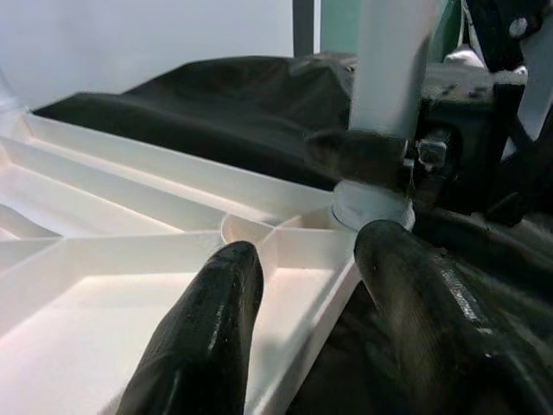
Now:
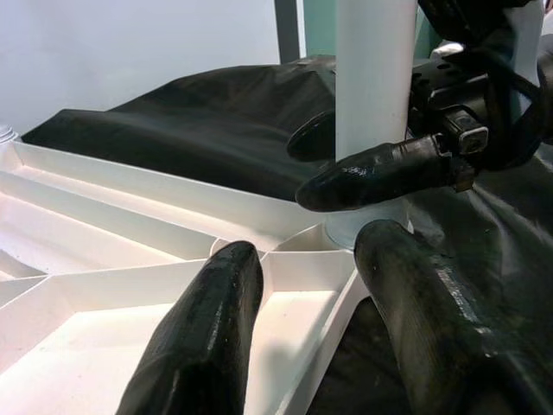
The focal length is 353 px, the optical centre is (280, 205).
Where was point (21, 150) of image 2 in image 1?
[32, 123]
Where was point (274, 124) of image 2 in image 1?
[285, 113]
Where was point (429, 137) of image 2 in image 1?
moved
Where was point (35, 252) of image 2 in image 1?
[44, 217]
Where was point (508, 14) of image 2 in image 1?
moved
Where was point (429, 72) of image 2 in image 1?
moved
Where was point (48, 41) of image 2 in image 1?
[67, 19]
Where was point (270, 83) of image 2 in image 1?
[283, 75]
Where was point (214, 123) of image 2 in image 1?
[226, 109]
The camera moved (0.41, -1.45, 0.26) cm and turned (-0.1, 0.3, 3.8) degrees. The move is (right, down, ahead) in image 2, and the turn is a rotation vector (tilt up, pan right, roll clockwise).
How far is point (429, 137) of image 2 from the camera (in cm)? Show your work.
Same point in image 1: it moved, so can't triangulate
Depth ≈ 16.2 cm
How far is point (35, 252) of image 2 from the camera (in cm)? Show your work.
Same point in image 1: (44, 217)
Lens distortion: small
Without the rotation = (44, 217) rotated by (0.1, -0.3, -3.8) degrees = (43, 232)
Shift in y = 232 − 252 = -20 px
Pixels from centre = 232 − 205 = 27 px
Depth = (focal length × move down − pixels from centre × move ahead) ÷ shift = (353 × (-1.45) − 27 × 0.26) ÷ (-20) = (-511.85 − 7.02) ÷ (-20) = -518.87 ÷ (-20) = 25.9 cm
